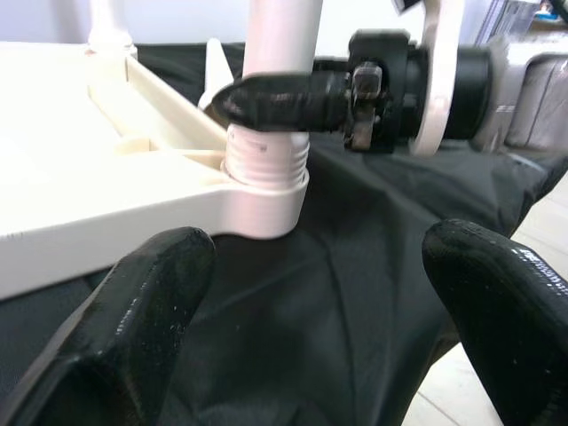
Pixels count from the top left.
Operator: Depth to the corner socket at x=263, y=193, please. No need to be exact.
Robot: about 19 centimeters
Operator: Guess how far the spot at pixel x=356, y=268 is from the lens. No need to be exact.
Robot: about 19 centimeters
Operator: Checking: how far is the spot at pixel x=303, y=154 from my camera right now? No need to be exact.
Robot: about 19 centimeters
Operator: Is the spot at pixel x=248, y=46 farther from the camera than the spot at pixel x=530, y=370, or is it the other way around?
Robot: the spot at pixel x=248, y=46
Operator: Let me know the depth of the spot at pixel x=261, y=251. No need to be exact.
Robot: about 19 centimeters
Operator: What's the distance to the spot at pixel x=502, y=59 from the camera position? No need to be exact.
Robot: about 15 centimeters
Operator: Please report the distance between the lens and the spot at pixel x=86, y=78. No need to be exact.
Robot: about 34 centimeters
